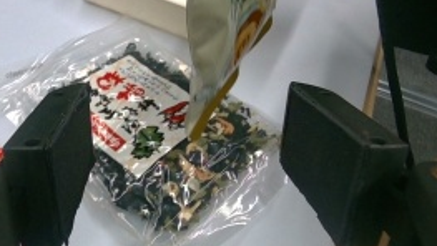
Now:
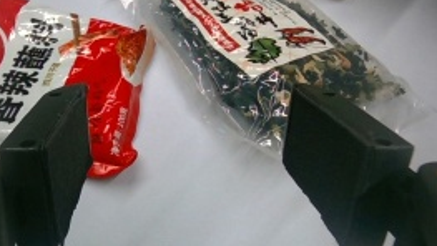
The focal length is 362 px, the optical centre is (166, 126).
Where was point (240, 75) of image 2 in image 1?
[127, 177]
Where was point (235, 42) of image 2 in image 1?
[120, 138]
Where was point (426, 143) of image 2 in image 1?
hidden
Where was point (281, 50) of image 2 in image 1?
[164, 137]
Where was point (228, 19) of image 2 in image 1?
[112, 113]
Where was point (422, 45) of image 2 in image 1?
[304, 79]
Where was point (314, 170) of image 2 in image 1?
on the gripper
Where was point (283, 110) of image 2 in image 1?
[171, 202]
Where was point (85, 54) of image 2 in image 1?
out of view
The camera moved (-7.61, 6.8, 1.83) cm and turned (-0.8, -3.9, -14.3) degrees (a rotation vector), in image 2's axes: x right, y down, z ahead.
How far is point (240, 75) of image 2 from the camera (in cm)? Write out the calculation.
In image 1: (127, 177)
Lens distortion: small
With the camera's turn undone = (127, 177) rotated by (0.8, 3.9, 14.3) degrees = (141, 164)
Disparity in x = 141 - 240 = -99 px
Pixels from centre = 141 - 166 = -25 px
Depth = (focal length * move right - pixels from centre * move ahead) / disparity = (362 * (-7.61) - (-25) * 1.83) / (-99) = (-2754.82 - (-45.75)) / (-99) = -2709.07 / (-99) = 27.4 cm
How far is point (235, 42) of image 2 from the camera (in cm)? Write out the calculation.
In image 1: (120, 138)
Lens distortion: small
With the camera's turn undone = (120, 138) rotated by (0.8, 3.9, 14.3) degrees = (144, 124)
Disparity in x = 144 - 235 = -91 px
Pixels from centre = 144 - 166 = -22 px
Depth = (focal length * move right - pixels from centre * move ahead) / disparity = (362 * (-7.61) - (-22) * 1.83) / (-91) = (-2754.82 - (-40.26)) / (-91) = -2714.56 / (-91) = 29.8 cm
